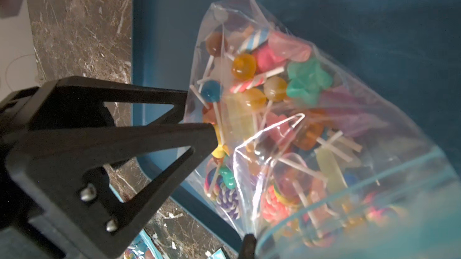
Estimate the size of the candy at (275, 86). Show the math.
Actual span ≈ 1.2 cm
Edges: (275, 76), (275, 101)
Span in the image = 101 − 76 = 25 px
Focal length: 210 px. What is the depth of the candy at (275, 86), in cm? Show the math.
Depth = focal length × actual span / span in the image = 210 × 1.2 / 25 = 10.1 cm
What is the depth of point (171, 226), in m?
0.25
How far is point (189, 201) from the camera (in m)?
0.21
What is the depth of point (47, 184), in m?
0.08
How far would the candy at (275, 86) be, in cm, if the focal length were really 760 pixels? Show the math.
Depth = focal length × actual span / span in the image = 760 × 1.2 / 25 = 36.5 cm
